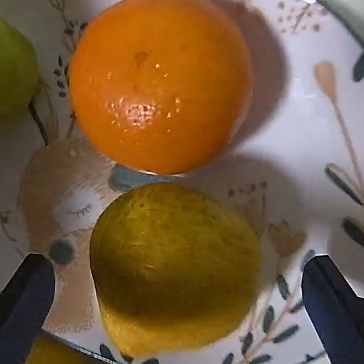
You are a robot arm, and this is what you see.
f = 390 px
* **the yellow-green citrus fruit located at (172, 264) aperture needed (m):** 0.054
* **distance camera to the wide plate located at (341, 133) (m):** 0.136
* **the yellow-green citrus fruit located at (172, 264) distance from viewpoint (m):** 0.106
